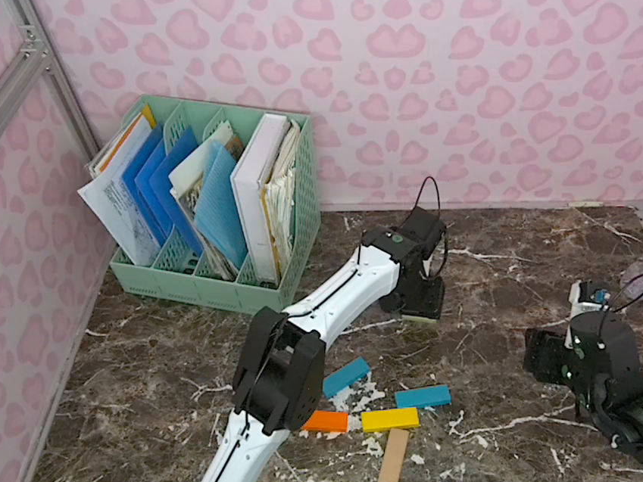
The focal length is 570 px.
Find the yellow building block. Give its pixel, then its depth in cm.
(405, 418), 91.6 cm
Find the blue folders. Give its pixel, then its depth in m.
(148, 176), 0.981 m
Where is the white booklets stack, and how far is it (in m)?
(263, 171), 0.938 m
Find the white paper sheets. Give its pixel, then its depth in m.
(103, 190), 0.938 m
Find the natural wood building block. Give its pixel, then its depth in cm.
(391, 471), 87.0 cm
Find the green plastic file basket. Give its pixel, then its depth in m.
(209, 203), 0.925 m
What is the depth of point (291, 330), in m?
0.66
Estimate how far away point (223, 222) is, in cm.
96.3
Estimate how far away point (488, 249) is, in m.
1.17
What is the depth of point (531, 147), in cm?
116.3
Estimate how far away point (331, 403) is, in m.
0.95
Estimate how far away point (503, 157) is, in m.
1.18
